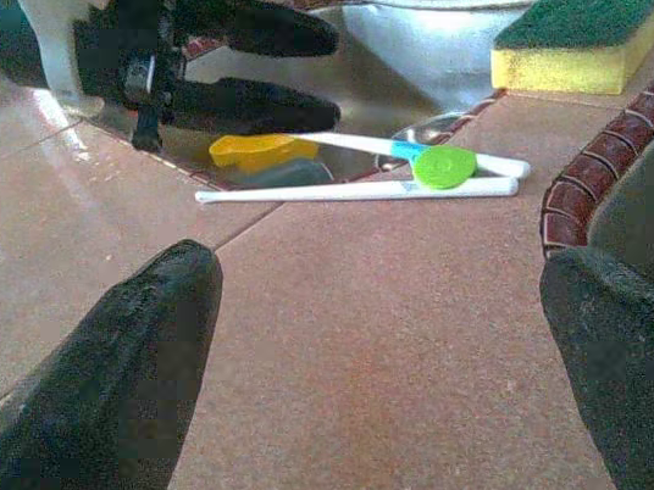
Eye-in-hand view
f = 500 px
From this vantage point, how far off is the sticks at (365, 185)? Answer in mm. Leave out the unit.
209
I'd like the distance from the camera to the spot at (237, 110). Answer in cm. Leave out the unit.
21.4
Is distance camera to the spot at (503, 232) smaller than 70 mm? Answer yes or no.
No.
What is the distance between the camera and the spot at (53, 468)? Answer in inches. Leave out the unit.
2.1
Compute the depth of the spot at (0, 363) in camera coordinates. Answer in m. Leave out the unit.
0.198
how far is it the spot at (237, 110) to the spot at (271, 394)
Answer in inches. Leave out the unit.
4.9
